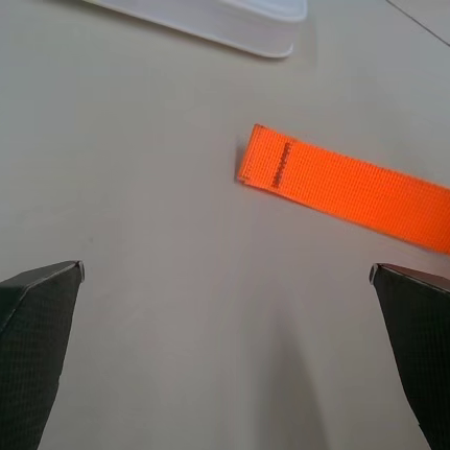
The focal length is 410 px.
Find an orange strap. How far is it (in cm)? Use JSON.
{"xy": [422, 213], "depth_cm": 16.2}
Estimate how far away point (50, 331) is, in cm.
8.0
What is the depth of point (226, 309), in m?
0.129
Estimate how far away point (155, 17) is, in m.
0.201
